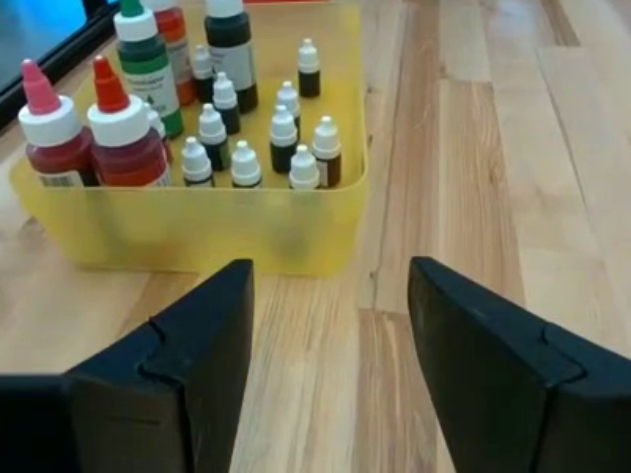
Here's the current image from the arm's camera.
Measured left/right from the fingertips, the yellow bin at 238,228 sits 1.4 in to the left.
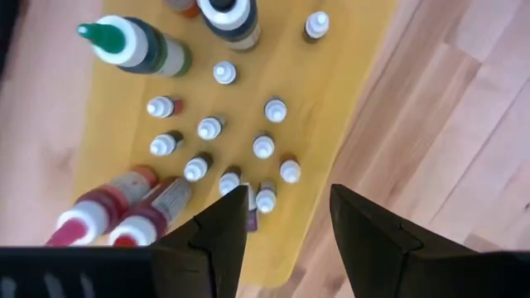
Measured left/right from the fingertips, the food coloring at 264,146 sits 0.5 in to the left.
